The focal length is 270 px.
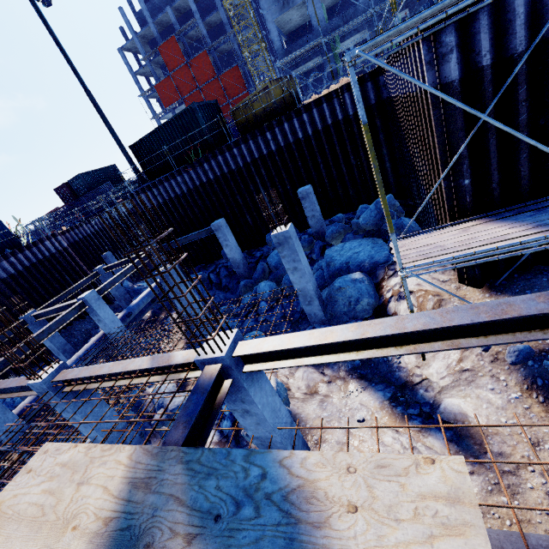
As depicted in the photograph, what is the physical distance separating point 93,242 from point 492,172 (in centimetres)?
3166

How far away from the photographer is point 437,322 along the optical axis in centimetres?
323

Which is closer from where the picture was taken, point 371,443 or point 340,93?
point 371,443

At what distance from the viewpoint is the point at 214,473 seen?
2.71 metres

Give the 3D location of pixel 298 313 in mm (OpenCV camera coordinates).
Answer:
(982, 1624, 11422)

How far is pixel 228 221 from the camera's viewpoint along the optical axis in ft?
56.0

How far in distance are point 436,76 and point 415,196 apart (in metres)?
6.98

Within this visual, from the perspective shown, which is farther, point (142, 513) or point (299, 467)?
point (142, 513)

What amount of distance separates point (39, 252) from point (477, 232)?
83.0ft

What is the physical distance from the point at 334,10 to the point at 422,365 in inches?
1443

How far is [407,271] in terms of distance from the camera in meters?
5.72

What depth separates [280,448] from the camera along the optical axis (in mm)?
5152

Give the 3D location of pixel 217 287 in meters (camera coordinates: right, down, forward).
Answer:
(-3.59, 0.84, 17.28)

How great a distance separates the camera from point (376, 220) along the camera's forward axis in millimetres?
11219

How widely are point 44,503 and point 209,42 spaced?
59.6 meters

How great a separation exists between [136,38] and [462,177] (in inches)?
2505

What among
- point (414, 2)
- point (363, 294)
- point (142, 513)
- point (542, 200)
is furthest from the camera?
point (414, 2)

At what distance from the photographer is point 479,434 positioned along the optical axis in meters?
5.00

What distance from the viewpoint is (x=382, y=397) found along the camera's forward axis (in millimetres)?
6684

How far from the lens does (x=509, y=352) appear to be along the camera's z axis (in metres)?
5.54

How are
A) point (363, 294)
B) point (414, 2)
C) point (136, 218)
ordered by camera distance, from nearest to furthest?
1. point (363, 294)
2. point (414, 2)
3. point (136, 218)

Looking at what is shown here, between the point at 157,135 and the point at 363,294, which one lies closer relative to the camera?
the point at 363,294

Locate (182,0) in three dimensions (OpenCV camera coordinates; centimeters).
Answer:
(-1481, -4402, 4409)
